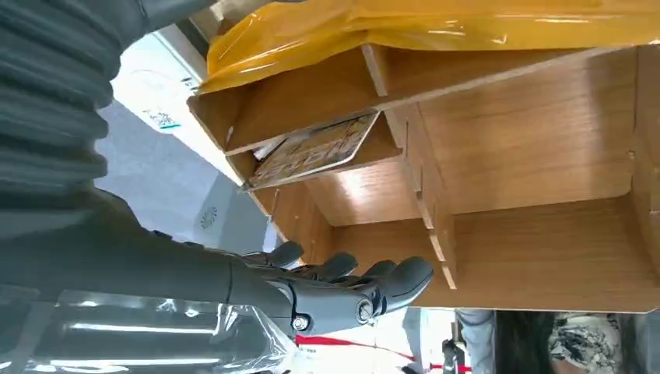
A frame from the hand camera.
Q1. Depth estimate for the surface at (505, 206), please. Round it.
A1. 21 centimetres

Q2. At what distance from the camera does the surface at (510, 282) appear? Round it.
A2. 19 centimetres

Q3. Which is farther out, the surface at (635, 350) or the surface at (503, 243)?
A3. the surface at (635, 350)

